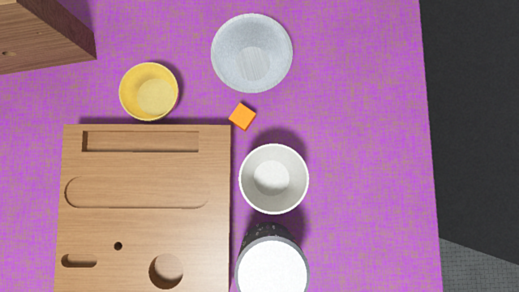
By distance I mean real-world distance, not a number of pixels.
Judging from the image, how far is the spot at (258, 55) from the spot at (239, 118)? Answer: approx. 9 cm
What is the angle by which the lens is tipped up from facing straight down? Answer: approx. 5°
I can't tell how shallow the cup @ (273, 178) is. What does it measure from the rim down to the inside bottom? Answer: approx. 7 cm
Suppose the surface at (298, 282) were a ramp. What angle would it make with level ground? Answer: approx. 0°
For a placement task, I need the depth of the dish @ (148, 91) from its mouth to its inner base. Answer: approx. 3 cm
